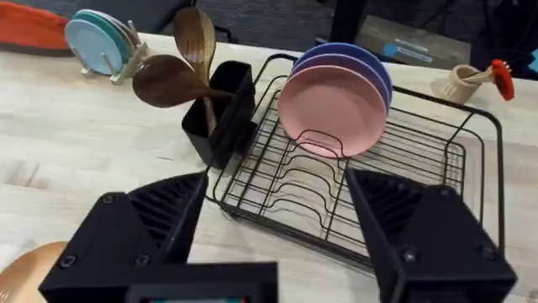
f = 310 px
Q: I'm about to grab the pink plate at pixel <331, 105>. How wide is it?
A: 17.2 cm
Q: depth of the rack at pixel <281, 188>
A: 52.3 cm
